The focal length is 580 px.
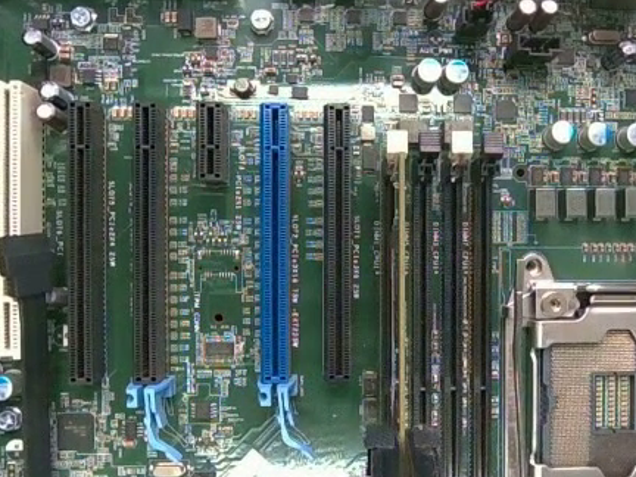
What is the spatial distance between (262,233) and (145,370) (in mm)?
58

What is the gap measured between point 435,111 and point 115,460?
15.8cm

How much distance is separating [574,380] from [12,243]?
0.183 m

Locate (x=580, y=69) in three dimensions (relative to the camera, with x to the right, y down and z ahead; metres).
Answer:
(0.091, -0.059, 0.195)

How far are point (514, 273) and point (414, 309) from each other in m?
0.037

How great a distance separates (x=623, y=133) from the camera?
0.189 metres

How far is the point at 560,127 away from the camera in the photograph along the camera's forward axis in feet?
0.617

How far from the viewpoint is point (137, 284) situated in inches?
7.71

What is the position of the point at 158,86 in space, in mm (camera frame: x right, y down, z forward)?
(-53, -51, 198)

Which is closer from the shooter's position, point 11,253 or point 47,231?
point 11,253

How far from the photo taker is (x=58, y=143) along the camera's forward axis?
0.198 meters

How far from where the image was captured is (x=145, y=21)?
0.652ft

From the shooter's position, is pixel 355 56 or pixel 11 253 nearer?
pixel 11 253

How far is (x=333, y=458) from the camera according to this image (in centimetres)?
19.4

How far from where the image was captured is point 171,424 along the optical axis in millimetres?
196

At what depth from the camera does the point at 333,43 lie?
197 millimetres

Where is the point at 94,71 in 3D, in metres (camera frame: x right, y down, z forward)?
(-0.073, -0.055, 0.198)

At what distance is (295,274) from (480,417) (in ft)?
0.260

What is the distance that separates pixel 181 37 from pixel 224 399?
0.399ft

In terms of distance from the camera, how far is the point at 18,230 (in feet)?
0.604
